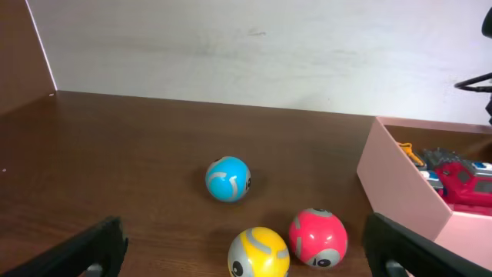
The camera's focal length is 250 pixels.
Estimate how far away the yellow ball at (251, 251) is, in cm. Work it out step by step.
True size: about 5.6 cm
Edges: (229, 251), (288, 251)
Apparent size = 288 - 229 = 59 px
Depth = focal length * true size / apparent size = 250 * 5.6 / 59 = 23.7 cm
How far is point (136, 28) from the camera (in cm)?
58.0
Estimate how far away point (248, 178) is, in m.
0.334
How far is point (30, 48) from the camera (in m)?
0.594
